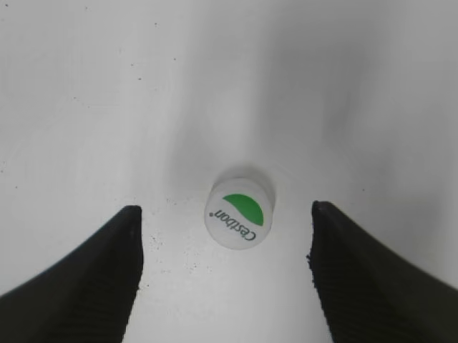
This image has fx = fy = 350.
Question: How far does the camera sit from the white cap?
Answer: It's roughly 5.9 inches from the lens.

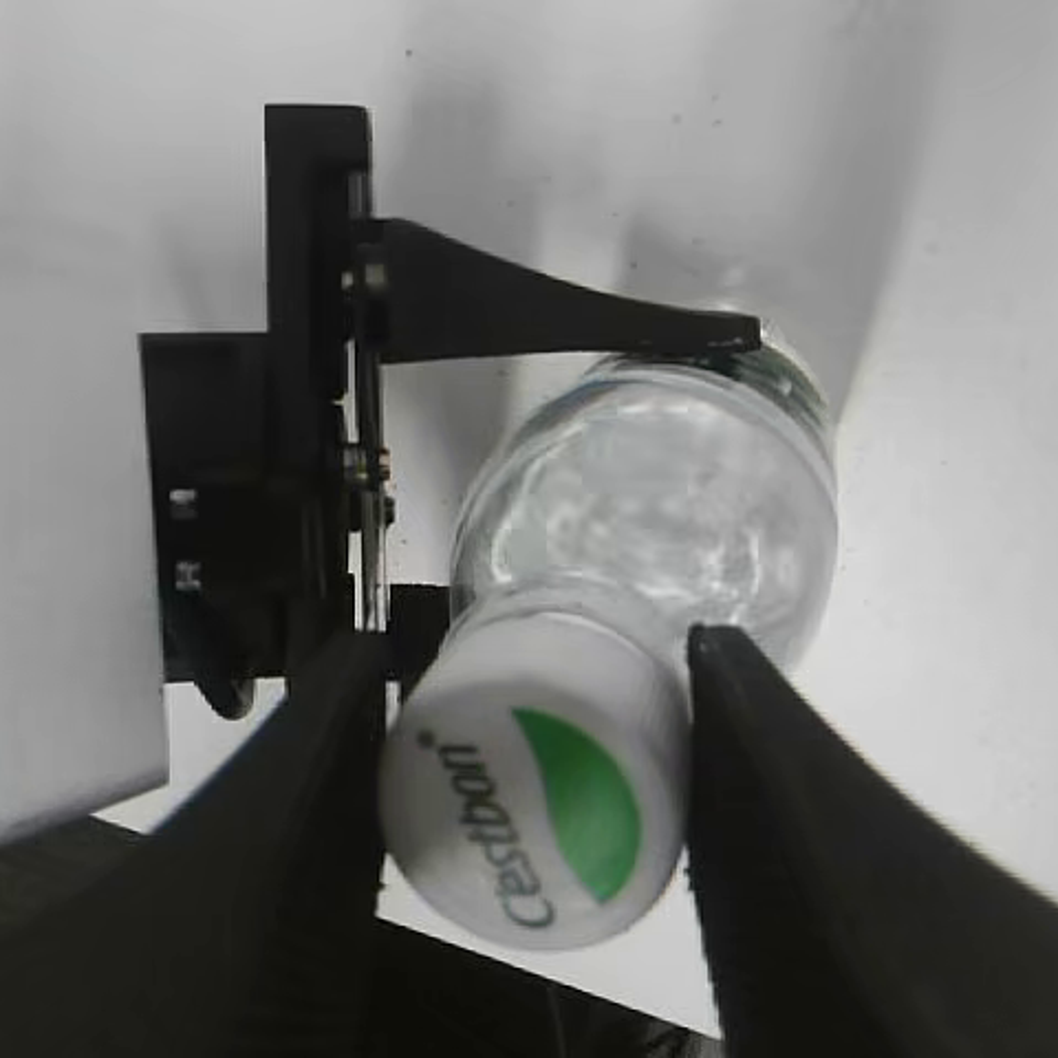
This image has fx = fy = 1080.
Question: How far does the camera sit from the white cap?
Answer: It's roughly 4.0 inches from the lens.

